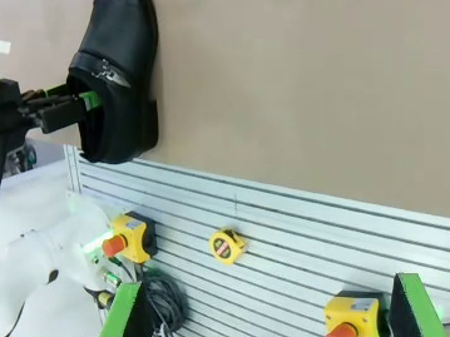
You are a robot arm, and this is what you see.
Sweeping your gaze from the left side of the picture, which of the yellow tape measure at pixel [228, 246] or the tall shoe at pixel [114, 60] would you notice later?
Answer:
The yellow tape measure.
Starting your eye at the yellow tape measure at pixel [228, 246] in the image and moving it to the tall shoe at pixel [114, 60], does your gaze move left or right?
Answer:
Left.
When painting this scene from back to front, would the tall shoe at pixel [114, 60] be painted before the yellow tape measure at pixel [228, 246]?
Answer:
No.
